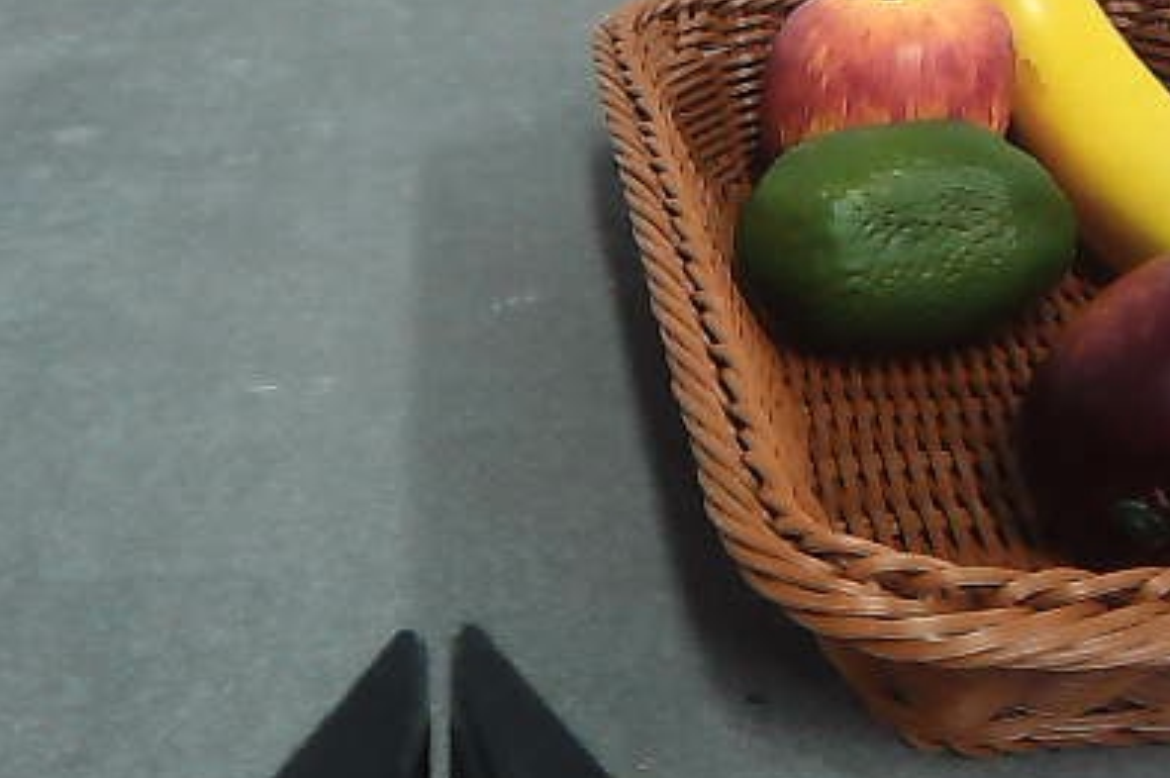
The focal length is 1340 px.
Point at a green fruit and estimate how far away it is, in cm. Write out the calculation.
Pixel: (910, 233)
Endpoints: (737, 236), (1073, 236)
Size in pixels = 1073 - 737 = 336 px
Actual size ≈ 8.0 cm
Distance = focal length · actual size / size in pixels = 1340 · 8.0 / 336 = 31.9 cm
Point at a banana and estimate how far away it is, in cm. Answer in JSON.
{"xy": [1153, 182], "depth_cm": 34.2}
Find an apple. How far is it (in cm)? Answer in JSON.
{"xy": [898, 46], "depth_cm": 36.3}
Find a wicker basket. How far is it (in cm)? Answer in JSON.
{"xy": [865, 494], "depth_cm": 30.3}
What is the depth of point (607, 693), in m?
0.273
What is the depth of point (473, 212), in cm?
45.4
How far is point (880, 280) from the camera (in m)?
0.317
